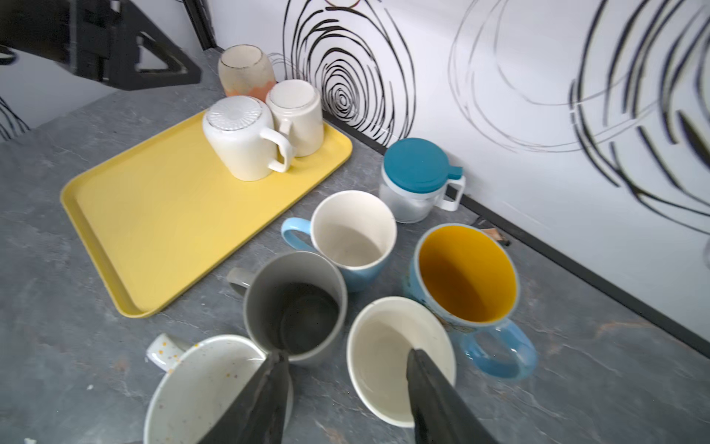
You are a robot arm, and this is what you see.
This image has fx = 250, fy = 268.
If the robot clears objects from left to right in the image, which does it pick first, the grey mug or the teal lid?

the grey mug

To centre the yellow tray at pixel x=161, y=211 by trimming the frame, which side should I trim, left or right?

right

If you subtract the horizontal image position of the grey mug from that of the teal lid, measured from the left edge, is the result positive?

yes

